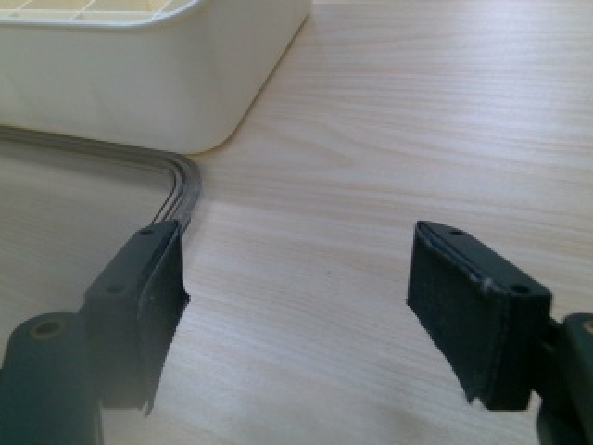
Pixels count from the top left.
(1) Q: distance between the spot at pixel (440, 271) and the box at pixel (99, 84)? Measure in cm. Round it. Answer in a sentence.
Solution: The segment joining the spot at pixel (440, 271) and the box at pixel (99, 84) has a length of 18 cm.
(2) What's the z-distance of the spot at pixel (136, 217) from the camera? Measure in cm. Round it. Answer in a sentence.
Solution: Seen from the camera, the spot at pixel (136, 217) lies at a depth of 19 cm.
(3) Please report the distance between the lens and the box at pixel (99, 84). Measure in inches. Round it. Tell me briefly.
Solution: The depth of the box at pixel (99, 84) is 7 in.
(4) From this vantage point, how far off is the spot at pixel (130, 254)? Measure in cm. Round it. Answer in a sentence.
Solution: Seen from the camera, the spot at pixel (130, 254) lies at a depth of 8 cm.
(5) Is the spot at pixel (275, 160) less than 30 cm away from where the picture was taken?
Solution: Yes
